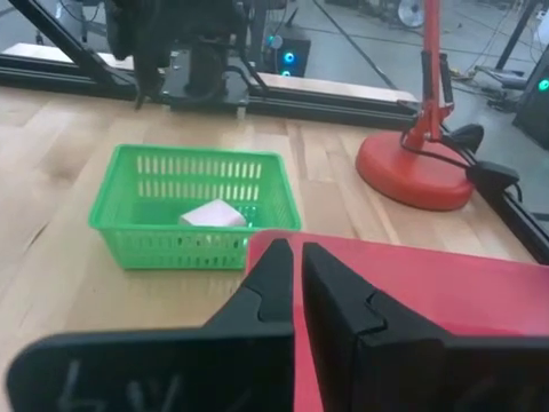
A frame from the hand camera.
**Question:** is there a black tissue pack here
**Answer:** No.

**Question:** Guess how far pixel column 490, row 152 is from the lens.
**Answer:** Pixel column 490, row 152 lies at roughly 2833mm from the camera.

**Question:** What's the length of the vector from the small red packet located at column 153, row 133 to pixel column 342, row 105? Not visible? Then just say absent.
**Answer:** absent

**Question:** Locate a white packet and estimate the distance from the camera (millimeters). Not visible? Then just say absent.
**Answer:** column 211, row 214, 318mm

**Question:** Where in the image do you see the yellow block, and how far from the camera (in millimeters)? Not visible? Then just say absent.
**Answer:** absent

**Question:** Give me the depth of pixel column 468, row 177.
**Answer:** Pixel column 468, row 177 has a depth from the camera of 450mm.

